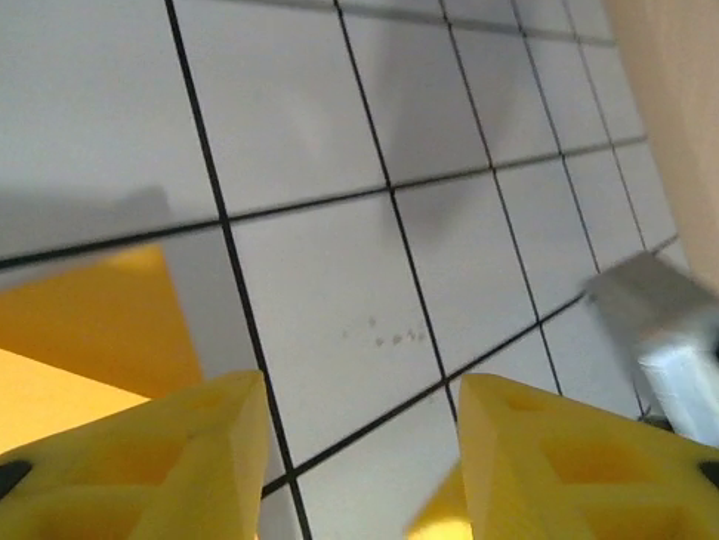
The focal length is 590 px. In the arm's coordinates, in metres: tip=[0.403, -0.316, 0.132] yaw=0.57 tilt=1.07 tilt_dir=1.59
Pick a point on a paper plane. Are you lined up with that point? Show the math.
Paper plane: at (46, 335)
Going straight down, the gripper lands at: (83, 410)
Error right in the image: about -0.013 m
Error up in the image: about 0.022 m
Image right, in the arm's axes = (cos(yaw), sin(yaw)) = (cos(0.57), sin(0.57)) = (0.842, 0.540)
Image up, in the arm's axes = (-sin(yaw), cos(yaw)) = (-0.540, 0.842)
Move = error right * image right + error up * image up = -0.013 * (0.842, 0.540) + 0.022 * (-0.540, 0.842) = (-0.023, 0.012) m
New position = tip + move = (0.403, -0.316) + (-0.023, 0.012) = (0.380, -0.304) m
Length of the move = sqrt((-0.023)^2 + 0.012^2) = 0.026 m
Lined up (within 0.02 m)? 0.026 >= 0.02, so no
